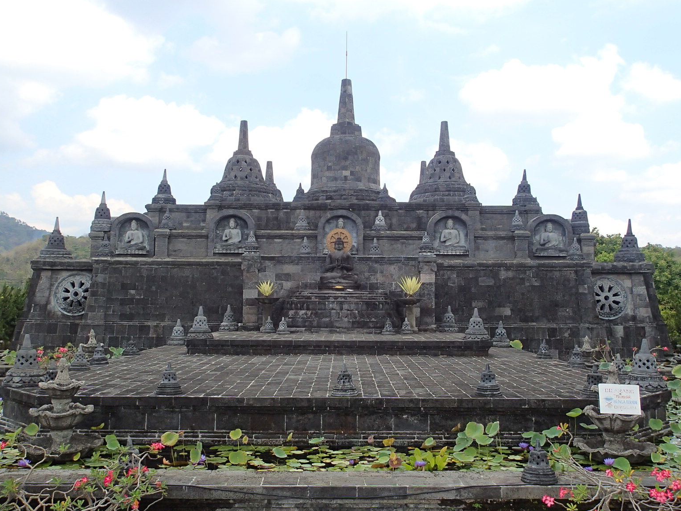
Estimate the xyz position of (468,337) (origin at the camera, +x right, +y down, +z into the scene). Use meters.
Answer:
(2.99, 1.92, 12.90)

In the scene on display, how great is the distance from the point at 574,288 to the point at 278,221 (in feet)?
40.8

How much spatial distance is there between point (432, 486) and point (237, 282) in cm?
1358

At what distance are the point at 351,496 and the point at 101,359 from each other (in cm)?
788

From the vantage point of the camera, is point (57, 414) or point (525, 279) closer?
point (57, 414)

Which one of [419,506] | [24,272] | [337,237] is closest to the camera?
[419,506]

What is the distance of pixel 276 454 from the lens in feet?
20.5

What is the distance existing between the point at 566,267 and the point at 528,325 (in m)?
2.35

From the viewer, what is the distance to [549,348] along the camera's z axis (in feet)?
54.6

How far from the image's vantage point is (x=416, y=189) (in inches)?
1076

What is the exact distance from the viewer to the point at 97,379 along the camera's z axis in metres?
8.70

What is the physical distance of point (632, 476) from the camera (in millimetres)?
4444

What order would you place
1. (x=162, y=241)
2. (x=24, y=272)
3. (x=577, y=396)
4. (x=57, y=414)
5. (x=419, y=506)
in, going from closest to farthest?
(x=419, y=506) < (x=57, y=414) < (x=577, y=396) < (x=162, y=241) < (x=24, y=272)

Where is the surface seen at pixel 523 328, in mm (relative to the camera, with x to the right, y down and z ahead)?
(5609, 2244, 16972)

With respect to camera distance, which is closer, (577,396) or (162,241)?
(577,396)

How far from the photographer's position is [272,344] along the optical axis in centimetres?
1229

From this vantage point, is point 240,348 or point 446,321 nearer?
point 240,348

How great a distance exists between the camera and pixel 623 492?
416cm

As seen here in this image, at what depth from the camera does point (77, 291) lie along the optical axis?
59.7 feet

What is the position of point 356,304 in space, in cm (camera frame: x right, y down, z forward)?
(45, 141, 1564)

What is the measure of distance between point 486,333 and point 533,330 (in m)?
4.60

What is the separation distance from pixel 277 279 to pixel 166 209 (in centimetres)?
1104

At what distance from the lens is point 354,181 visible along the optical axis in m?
26.7
